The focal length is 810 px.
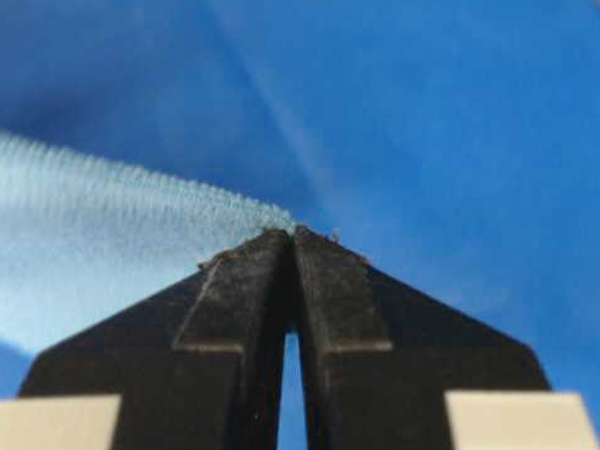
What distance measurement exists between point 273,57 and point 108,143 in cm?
8.1

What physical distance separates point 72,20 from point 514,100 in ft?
0.650

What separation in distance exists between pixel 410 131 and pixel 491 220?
5.2cm

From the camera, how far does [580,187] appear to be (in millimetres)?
348

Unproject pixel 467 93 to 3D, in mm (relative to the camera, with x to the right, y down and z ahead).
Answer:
(74, -58, 357)

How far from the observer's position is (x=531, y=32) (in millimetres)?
367

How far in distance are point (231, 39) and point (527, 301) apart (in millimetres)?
169

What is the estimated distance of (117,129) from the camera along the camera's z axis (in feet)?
1.118

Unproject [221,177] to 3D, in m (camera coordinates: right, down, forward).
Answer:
(-0.033, -0.020, 0.338)

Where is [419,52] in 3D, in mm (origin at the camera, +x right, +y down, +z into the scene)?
(53, -77, 361)

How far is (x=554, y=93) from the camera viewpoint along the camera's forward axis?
1.180 feet

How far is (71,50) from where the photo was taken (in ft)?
1.147

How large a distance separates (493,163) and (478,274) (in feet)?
0.164

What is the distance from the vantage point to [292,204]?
337mm

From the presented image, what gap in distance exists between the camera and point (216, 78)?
1.149 ft

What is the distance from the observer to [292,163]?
13.45 inches

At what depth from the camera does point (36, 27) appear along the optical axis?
352 mm

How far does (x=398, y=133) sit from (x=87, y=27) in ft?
0.471
